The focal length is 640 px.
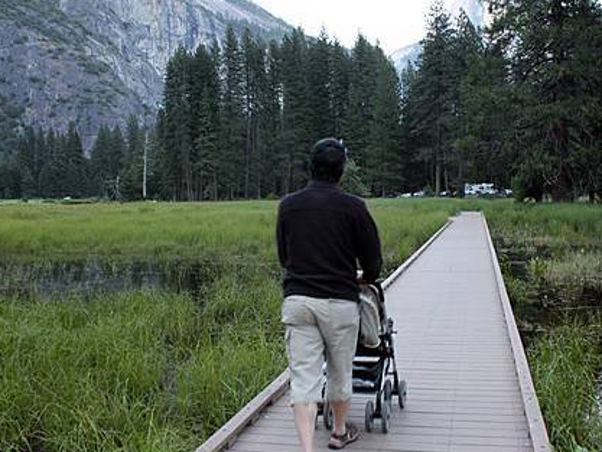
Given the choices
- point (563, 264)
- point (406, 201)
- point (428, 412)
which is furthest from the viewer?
point (406, 201)

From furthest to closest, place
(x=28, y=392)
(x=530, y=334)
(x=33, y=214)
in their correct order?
(x=33, y=214) > (x=530, y=334) > (x=28, y=392)

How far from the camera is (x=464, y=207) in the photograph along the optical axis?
3915 centimetres

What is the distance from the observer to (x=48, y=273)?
1482cm

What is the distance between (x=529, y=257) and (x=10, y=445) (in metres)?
15.2

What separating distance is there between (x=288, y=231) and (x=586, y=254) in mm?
15063

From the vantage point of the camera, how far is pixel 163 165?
67.1 m

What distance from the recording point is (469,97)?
3459 centimetres

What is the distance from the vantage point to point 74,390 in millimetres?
5867

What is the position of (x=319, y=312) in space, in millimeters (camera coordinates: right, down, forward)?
(106, 488, 3597)

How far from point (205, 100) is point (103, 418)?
60.2m

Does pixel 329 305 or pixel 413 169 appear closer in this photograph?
pixel 329 305

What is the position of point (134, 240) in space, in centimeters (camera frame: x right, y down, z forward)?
(-544, 48, 2099)

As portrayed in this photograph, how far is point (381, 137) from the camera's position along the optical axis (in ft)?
192

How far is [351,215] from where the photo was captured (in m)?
3.63

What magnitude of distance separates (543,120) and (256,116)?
4067cm

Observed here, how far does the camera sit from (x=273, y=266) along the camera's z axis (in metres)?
15.5

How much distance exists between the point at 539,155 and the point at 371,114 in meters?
32.0

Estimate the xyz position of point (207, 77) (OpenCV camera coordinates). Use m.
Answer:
(-9.49, -15.03, 65.25)

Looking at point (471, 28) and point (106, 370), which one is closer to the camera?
point (106, 370)

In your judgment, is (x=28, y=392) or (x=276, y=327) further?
(x=276, y=327)

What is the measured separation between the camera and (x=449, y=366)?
6.29 metres

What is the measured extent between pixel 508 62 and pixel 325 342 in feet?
105
